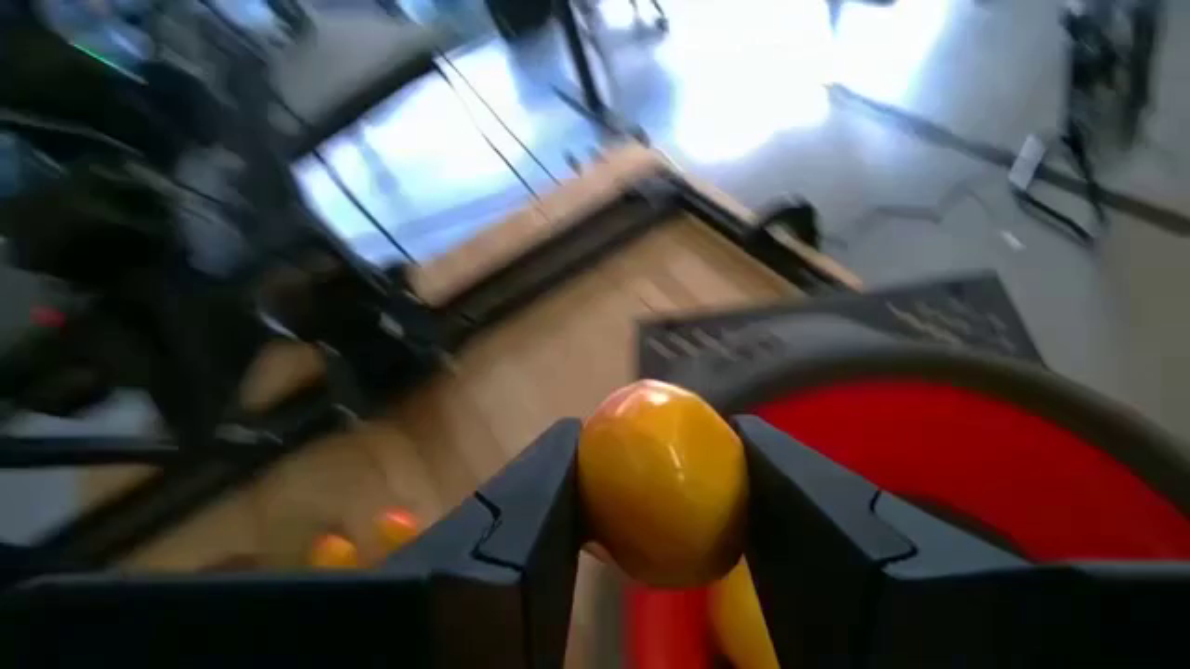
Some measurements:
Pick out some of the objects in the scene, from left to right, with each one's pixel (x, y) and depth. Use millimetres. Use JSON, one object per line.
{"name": "yellow fruit", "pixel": [739, 625], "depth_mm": 224}
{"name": "black board", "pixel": [978, 313], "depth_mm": 326}
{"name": "red bowl", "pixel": [1023, 458], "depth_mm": 221}

